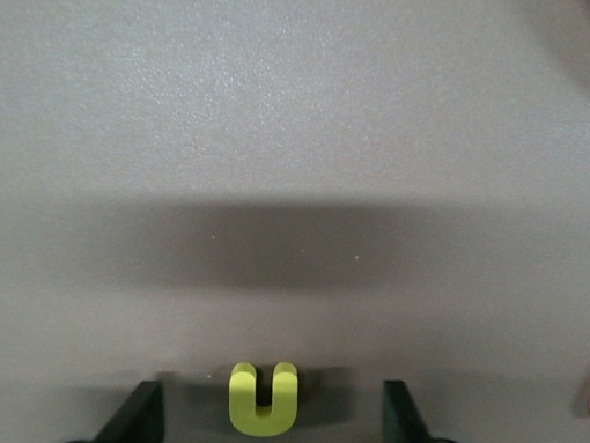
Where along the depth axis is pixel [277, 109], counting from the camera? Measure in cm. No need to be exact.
15
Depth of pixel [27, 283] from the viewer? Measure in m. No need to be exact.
0.15
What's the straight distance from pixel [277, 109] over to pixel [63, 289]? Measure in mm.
93
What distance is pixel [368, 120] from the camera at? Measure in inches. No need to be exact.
6
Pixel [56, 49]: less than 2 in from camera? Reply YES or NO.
NO
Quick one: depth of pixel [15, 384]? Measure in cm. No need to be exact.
15
